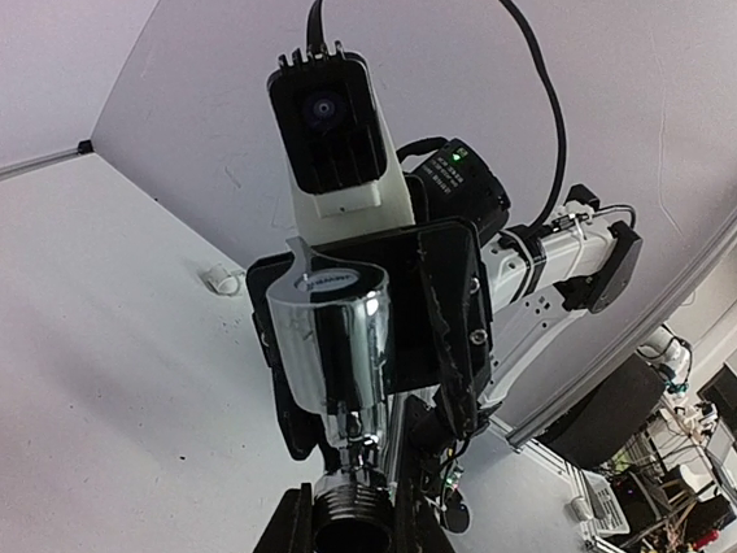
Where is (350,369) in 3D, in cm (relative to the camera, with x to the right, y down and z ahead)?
(-0.4, 2.0, 9.4)

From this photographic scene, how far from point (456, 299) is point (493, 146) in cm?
56.9

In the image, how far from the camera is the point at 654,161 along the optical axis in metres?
0.616

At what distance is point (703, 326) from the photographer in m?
4.637

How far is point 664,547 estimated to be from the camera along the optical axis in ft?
7.017

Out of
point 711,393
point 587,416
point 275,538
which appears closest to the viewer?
point 275,538

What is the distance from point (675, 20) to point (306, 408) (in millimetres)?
802

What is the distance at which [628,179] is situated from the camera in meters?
0.637

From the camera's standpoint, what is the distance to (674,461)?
3.419 m

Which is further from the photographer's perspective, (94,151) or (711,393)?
(711,393)

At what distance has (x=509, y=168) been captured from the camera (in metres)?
0.661

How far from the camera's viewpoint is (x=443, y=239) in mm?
161

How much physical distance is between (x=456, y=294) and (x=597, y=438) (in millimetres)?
1552

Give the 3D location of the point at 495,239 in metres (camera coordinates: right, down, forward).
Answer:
(0.106, -0.031, 0.359)

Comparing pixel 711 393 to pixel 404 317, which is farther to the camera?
pixel 711 393

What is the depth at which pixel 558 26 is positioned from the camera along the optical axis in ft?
1.841

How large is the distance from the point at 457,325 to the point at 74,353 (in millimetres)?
437

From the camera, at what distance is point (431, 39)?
1.971ft

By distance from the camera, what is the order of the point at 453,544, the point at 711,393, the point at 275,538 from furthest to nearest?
the point at 711,393, the point at 453,544, the point at 275,538

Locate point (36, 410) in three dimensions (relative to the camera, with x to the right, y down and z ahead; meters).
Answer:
(-0.315, 0.128, 0.325)

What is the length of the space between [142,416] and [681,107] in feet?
2.916

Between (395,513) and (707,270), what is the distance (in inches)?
33.22

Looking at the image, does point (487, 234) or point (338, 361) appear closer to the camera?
point (338, 361)
